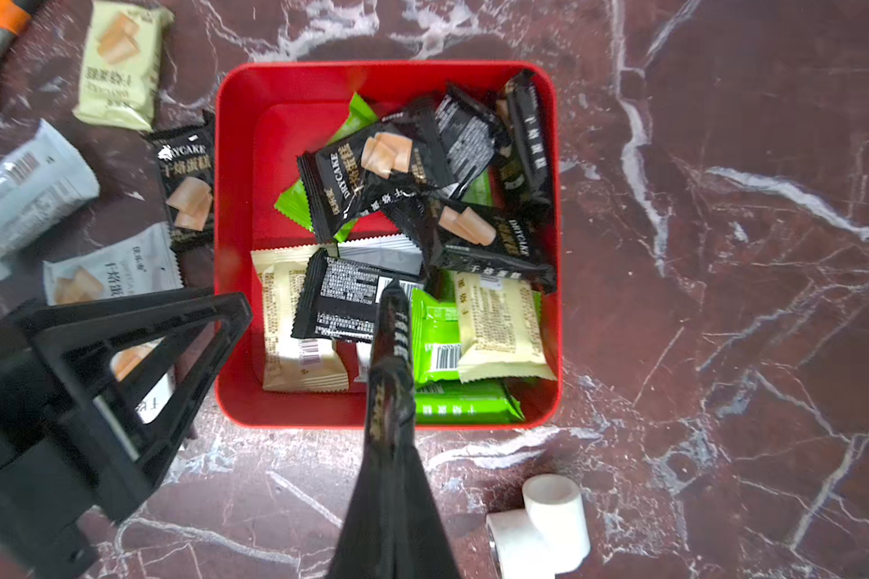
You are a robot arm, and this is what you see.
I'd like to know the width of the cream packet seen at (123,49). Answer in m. About 0.048 m across.
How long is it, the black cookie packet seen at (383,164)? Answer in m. It comes to about 0.087 m.
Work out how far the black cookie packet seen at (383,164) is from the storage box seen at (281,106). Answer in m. They're about 0.094 m apart.
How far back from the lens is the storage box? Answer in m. Roughly 0.263 m.
